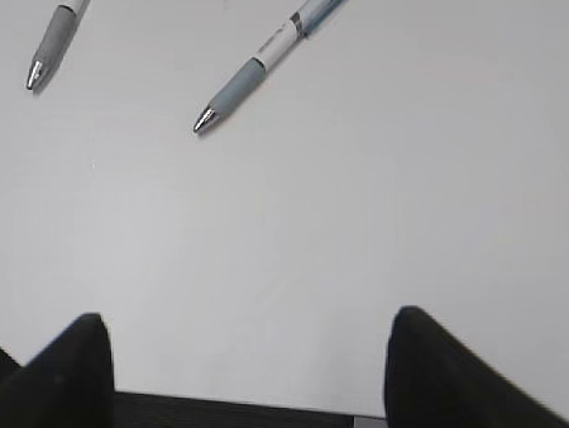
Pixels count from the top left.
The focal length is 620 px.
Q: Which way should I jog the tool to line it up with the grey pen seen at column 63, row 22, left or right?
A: Going by the photo, left.
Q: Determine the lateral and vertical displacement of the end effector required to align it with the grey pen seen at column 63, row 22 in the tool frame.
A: The gripper should go 10.3 cm to the left and 3.3 cm up.
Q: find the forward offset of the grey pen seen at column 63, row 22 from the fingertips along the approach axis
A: Looks like 27.9 cm.
